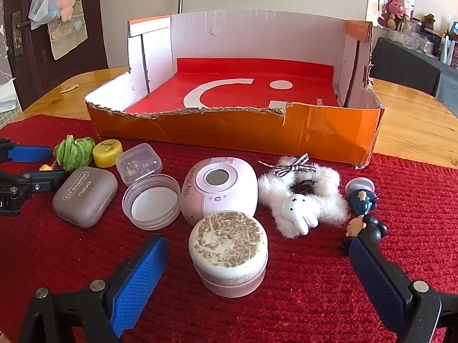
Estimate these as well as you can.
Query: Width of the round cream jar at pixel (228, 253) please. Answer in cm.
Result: 3.4 cm.
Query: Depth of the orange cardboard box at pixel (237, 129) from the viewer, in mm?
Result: 164 mm.
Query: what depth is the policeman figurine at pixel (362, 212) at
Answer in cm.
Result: 13.5 cm.
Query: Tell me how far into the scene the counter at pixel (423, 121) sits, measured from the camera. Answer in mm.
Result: 269 mm.
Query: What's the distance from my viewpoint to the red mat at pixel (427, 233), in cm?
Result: 12.8 cm.
